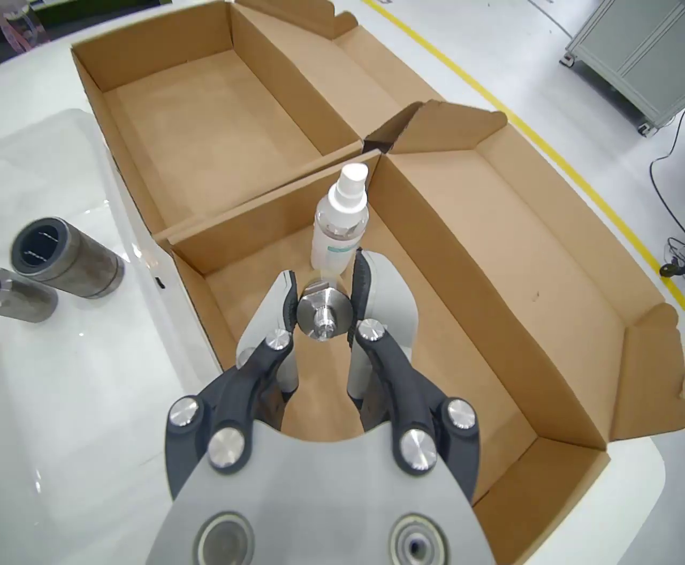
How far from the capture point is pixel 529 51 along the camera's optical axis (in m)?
1.78

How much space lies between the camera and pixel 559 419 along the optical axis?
8.01 inches

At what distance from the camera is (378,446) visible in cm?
5.8

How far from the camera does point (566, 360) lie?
20.0cm

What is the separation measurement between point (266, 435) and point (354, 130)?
10.60 inches

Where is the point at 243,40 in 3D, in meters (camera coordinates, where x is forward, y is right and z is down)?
(0.346, -0.124, -0.328)

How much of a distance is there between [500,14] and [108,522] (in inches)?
135.70

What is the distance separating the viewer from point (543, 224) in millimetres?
328

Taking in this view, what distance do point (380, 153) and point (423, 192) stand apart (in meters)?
0.06

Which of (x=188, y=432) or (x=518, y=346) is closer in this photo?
(x=188, y=432)

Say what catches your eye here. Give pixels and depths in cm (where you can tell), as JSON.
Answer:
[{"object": "spray bottle", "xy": [340, 222], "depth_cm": 17.5}, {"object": "dark bore", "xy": [39, 246]}]

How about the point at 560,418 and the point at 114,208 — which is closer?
the point at 114,208

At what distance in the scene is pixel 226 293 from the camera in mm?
252

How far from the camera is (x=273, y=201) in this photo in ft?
0.73

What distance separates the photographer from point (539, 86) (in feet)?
5.25

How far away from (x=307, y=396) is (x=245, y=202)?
0.587ft

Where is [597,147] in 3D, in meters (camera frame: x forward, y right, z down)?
(1.452, 1.693, -0.784)

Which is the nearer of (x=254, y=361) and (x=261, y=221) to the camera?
(x=254, y=361)
